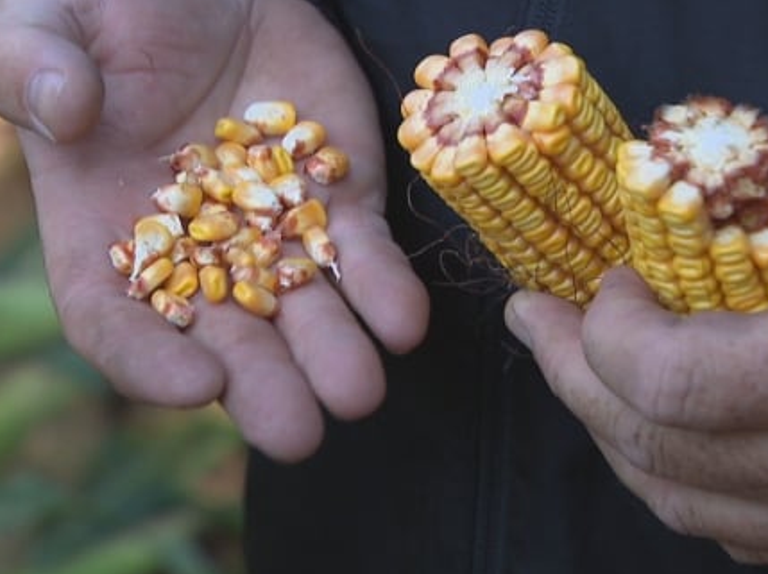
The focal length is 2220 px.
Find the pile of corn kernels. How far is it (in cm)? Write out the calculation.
Pixel: (235, 217)
Edges: (145, 301), (324, 133)
Span in pixels = sqrt((324 - 145)**2 + (301 - 133)**2) = 245 px
True span ~ 7.3 cm
Distance from the camera = focal length * true span / span in pixels = 2220 * 7.3 / 245 = 66.1 cm
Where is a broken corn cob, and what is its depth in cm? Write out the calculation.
Pixel: (523, 156)
Edges: (455, 42), (595, 288)
Span in pixels = sqrt((595 - 455)**2 + (288 - 42)**2) = 283 px
True span ~ 7.4 cm
Distance from the camera = focal length * true span / span in pixels = 2220 * 7.4 / 283 = 58.0 cm
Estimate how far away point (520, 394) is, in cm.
63.9
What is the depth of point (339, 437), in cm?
70.1
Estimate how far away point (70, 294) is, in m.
0.63
